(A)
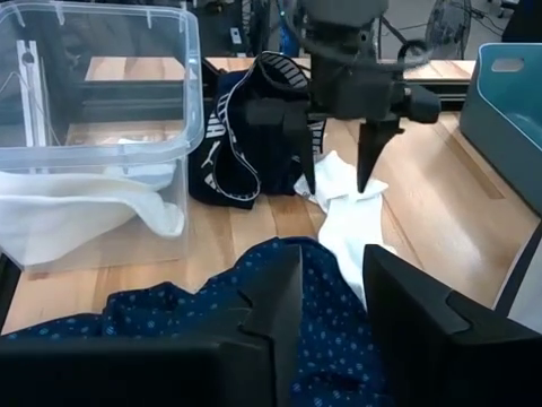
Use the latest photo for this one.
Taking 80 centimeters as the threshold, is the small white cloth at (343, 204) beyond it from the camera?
no
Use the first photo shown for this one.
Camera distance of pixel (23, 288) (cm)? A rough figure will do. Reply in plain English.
Looking through the camera, pixel (23, 288) is about 33 centimeters away.
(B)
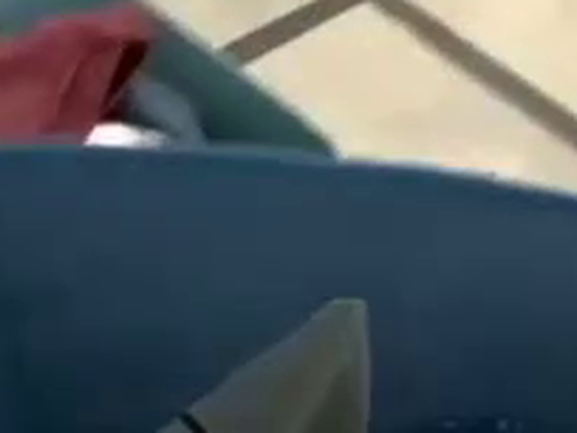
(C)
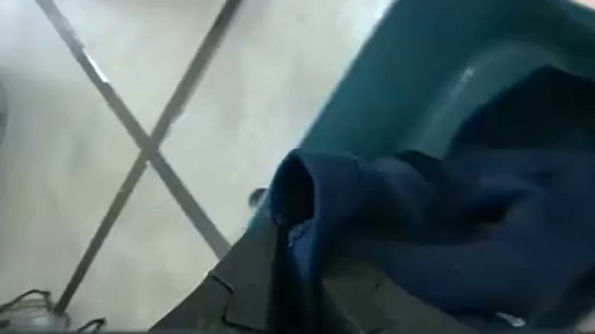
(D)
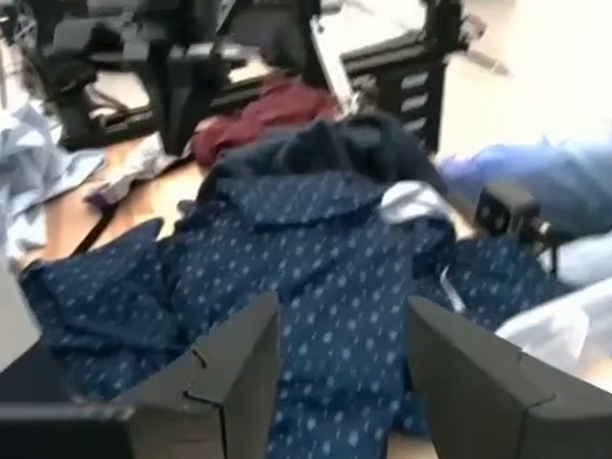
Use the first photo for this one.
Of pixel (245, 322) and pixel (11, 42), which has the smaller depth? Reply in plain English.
Of the two, pixel (245, 322) and pixel (11, 42), the one nearest the camera is pixel (245, 322).
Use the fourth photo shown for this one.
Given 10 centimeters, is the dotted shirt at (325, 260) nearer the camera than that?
no
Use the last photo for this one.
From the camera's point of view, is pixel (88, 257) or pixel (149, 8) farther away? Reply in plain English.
Ranking pixel (149, 8) and pixel (88, 257) by depth, the farther comes out as pixel (88, 257).
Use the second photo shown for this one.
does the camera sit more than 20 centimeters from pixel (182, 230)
yes
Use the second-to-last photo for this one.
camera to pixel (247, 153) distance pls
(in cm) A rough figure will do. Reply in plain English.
Relative to the camera, pixel (247, 153) sits at a depth of 149 centimeters.
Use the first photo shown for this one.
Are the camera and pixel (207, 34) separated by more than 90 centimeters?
yes
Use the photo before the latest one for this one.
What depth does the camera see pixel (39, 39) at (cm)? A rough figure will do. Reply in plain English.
The range from the camera to pixel (39, 39) is 226 centimeters.
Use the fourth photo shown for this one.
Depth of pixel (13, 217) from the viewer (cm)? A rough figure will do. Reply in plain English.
From where the picture was taken, pixel (13, 217) is about 48 centimeters away.
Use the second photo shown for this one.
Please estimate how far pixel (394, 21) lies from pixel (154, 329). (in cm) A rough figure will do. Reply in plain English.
The straight-line distance between pixel (394, 21) and pixel (154, 329) is 170 centimeters.
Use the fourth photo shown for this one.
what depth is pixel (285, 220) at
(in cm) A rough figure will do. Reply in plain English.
From the lens, pixel (285, 220) is about 31 centimeters away.
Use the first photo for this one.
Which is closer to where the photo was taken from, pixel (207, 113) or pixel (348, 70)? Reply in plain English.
When pixel (207, 113) and pixel (348, 70) are compared by distance to the camera, the closer is pixel (348, 70).
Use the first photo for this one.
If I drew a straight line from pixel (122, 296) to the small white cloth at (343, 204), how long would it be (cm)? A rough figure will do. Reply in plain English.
As the crow flies, pixel (122, 296) to the small white cloth at (343, 204) is 24 centimeters.
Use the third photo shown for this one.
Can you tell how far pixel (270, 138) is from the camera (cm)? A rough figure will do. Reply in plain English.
The distance between the lens and pixel (270, 138) is 144 centimeters.
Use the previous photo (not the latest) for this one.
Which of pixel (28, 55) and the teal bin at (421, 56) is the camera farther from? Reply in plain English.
Of pixel (28, 55) and the teal bin at (421, 56), the camera is farther from pixel (28, 55).
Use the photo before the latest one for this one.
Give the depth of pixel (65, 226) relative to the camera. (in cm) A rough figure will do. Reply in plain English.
Pixel (65, 226) sits 204 centimeters from the camera.
